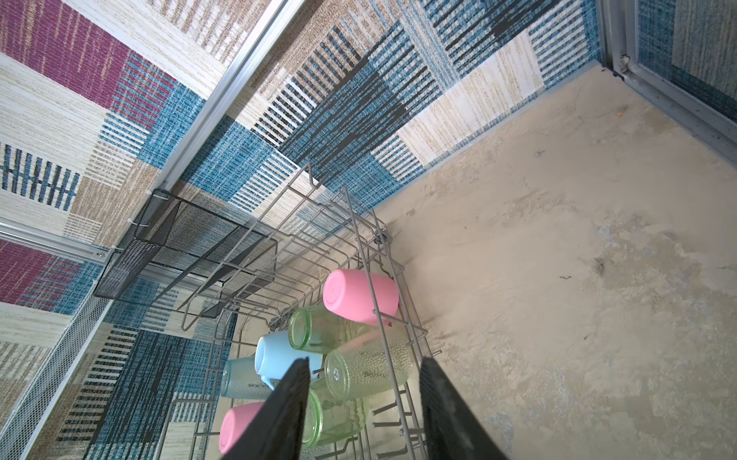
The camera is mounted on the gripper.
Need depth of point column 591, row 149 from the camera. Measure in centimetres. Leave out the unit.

36.9

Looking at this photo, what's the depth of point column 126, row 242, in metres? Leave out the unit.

0.686

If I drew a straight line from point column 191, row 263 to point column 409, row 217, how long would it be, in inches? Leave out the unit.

27.5

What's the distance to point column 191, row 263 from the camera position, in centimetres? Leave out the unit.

81.0

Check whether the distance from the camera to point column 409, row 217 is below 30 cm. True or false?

False.

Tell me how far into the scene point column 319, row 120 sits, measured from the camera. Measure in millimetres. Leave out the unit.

510

